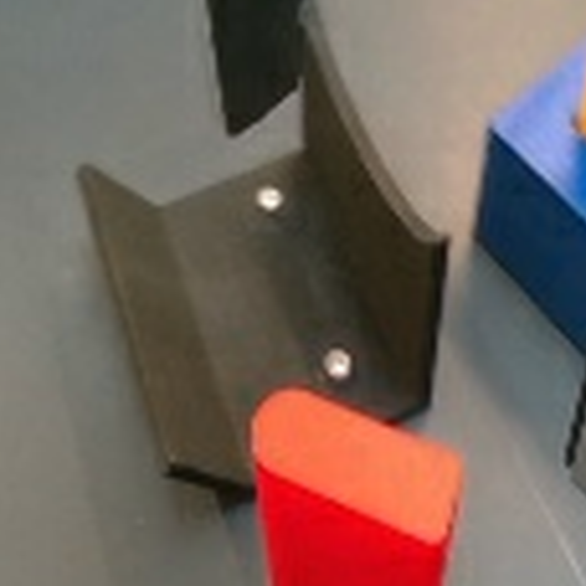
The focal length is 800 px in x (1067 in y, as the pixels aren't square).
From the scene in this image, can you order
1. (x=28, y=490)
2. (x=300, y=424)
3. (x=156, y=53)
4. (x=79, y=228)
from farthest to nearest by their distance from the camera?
1. (x=156, y=53)
2. (x=79, y=228)
3. (x=28, y=490)
4. (x=300, y=424)

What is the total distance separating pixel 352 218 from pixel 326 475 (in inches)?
6.03

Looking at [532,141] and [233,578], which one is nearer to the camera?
[233,578]

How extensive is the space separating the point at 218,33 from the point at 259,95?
15mm

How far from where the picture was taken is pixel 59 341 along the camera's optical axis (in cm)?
34.5

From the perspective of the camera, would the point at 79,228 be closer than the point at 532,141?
No

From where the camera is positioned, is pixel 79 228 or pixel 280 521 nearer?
pixel 280 521

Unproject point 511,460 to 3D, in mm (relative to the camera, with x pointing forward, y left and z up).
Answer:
(305, -86, -49)

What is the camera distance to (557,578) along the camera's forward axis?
0.915 ft

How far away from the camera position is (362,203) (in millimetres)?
317

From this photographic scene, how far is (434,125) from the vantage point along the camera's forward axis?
1.313 ft

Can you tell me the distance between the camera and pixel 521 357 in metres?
0.329

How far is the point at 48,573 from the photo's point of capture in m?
0.294

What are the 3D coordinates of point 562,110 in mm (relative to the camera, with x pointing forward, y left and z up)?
(329, -112, 57)

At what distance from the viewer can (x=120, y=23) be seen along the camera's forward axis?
17.65 inches

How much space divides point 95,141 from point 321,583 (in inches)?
9.48

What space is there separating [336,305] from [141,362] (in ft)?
0.288

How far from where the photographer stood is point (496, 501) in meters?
0.296

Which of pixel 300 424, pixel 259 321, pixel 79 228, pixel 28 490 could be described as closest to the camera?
pixel 300 424

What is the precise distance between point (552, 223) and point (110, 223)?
175 millimetres

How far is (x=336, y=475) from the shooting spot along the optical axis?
0.628 ft

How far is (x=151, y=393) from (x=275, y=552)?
8.2cm

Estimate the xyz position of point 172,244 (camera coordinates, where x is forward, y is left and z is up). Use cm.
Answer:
(35.9, 5.2, 1.5)
